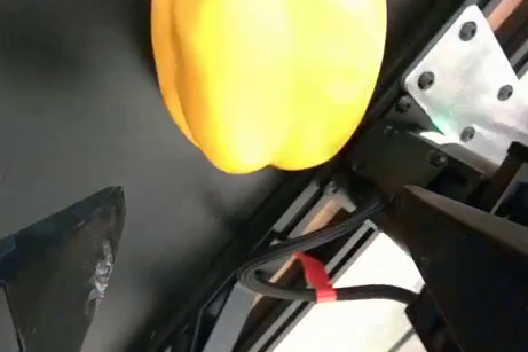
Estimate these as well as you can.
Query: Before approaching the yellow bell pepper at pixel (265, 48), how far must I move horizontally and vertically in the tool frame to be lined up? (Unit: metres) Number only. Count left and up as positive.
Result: [0.003, 0.043]
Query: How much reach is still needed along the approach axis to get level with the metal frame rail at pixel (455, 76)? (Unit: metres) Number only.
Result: 0.101
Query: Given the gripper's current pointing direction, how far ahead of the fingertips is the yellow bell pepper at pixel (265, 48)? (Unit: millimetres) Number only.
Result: 18
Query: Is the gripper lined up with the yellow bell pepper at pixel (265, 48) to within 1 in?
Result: no
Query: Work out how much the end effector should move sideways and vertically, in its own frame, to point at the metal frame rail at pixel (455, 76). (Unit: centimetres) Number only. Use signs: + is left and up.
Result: [-10.3, 2.1]
